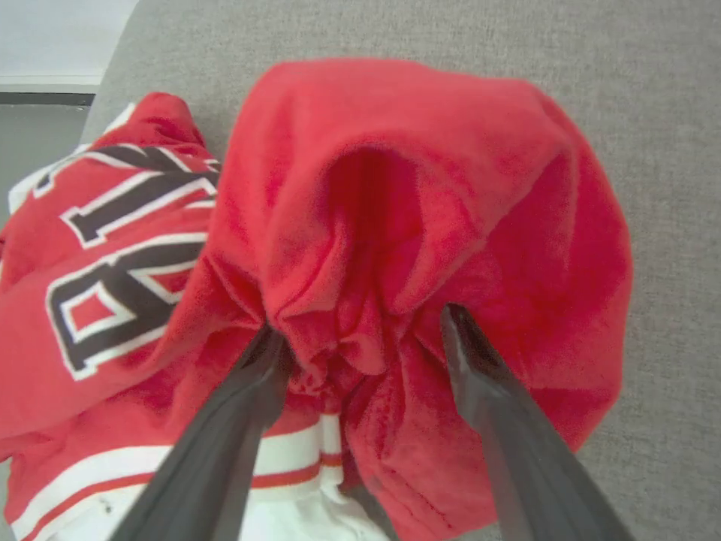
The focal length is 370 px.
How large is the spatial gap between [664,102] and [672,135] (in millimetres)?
16

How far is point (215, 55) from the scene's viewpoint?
0.670ft

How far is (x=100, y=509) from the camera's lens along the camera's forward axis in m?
0.13

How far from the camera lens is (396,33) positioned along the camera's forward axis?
0.17 m

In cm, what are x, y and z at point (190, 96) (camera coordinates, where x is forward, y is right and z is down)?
(19.8, -9.1, -9.2)

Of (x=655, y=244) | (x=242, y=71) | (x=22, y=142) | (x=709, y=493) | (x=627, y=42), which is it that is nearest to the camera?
(x=709, y=493)

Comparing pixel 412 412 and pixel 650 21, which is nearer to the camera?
pixel 412 412

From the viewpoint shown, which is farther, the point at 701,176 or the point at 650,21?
the point at 650,21

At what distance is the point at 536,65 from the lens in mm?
148

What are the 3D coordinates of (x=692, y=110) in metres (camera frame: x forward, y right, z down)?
(0.128, 0.126, -0.061)

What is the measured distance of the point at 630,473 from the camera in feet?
0.34

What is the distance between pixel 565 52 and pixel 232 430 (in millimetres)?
182

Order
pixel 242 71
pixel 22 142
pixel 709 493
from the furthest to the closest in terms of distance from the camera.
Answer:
1. pixel 22 142
2. pixel 242 71
3. pixel 709 493

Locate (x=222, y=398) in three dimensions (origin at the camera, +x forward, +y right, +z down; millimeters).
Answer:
(73, -26, 25)

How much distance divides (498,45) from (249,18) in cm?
14.2

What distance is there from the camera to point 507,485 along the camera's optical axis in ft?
0.20

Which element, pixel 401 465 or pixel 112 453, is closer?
pixel 401 465

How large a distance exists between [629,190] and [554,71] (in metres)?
0.06

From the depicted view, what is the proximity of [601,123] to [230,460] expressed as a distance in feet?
0.53

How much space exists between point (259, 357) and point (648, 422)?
4.49 inches

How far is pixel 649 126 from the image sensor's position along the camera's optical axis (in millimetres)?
129

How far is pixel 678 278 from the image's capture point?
0.369ft

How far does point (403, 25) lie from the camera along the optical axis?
17.3 cm
